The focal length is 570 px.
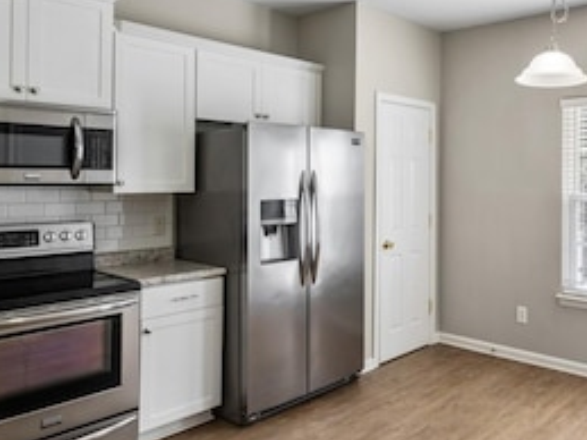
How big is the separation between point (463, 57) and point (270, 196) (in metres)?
2.15

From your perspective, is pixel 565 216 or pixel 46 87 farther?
pixel 565 216

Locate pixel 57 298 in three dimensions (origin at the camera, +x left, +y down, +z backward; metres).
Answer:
(1.00, 0.34, -3.10)

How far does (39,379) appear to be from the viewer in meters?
3.08

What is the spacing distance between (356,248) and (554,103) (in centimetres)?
182

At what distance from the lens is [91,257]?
12.3 ft

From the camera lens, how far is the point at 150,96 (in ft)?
12.1

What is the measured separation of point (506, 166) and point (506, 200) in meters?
0.27

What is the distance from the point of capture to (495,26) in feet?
14.1

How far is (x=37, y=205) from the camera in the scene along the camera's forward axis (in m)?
3.67

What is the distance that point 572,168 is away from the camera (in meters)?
3.87

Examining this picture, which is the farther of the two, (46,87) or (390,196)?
(390,196)

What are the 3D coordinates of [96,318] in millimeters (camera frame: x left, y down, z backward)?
(870, 459, -3218)

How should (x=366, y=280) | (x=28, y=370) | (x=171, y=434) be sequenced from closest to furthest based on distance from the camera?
(x=28, y=370) < (x=171, y=434) < (x=366, y=280)

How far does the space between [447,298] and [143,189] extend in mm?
2573

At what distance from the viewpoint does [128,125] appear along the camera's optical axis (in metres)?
3.64

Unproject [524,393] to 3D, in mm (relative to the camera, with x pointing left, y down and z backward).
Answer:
(-1561, 1170, -3662)

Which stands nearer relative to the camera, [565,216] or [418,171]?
[565,216]

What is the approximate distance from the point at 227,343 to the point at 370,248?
1.24 m

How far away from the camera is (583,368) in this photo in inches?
152

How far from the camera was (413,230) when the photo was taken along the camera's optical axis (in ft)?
15.3

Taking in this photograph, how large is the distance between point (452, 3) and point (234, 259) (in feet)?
7.61

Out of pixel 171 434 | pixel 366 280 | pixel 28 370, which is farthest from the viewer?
pixel 366 280
